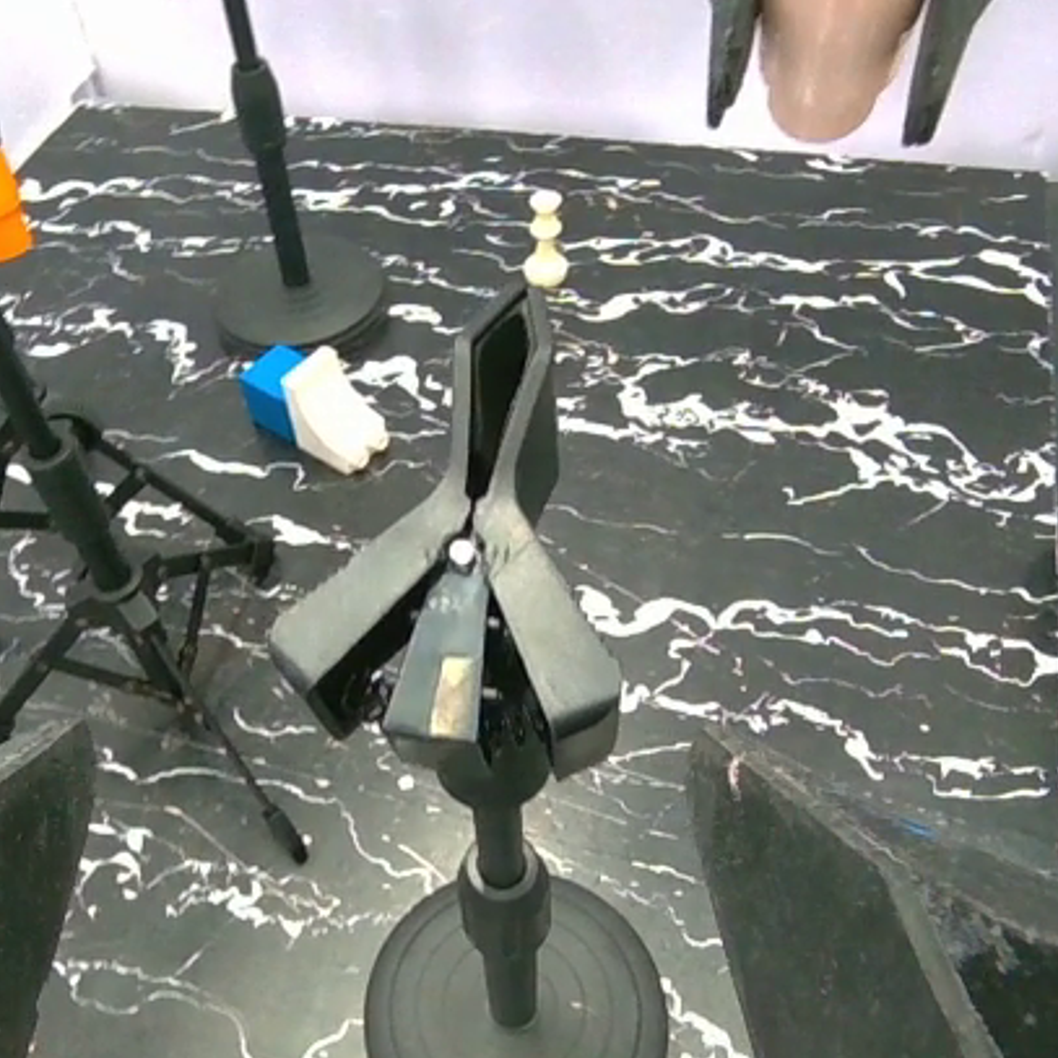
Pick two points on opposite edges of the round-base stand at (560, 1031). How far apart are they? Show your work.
Actual size ≈ 10.8 cm
Edges: (368, 1042), (666, 1026)
Apparent size = √((666 - 368)² + (1042 - 1026)²) = 298 px
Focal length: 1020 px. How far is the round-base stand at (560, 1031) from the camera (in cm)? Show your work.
Depth = focal length · actual size / apparent size = 1020 · 10.8 / 298 = 37.0 cm
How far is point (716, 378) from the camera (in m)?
0.554
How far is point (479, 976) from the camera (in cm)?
38.1
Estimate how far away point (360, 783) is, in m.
0.437
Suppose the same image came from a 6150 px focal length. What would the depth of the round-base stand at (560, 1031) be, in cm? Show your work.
Depth = focal length · actual size / apparent size = 6150 · 10.8 / 298 = 222.9 cm
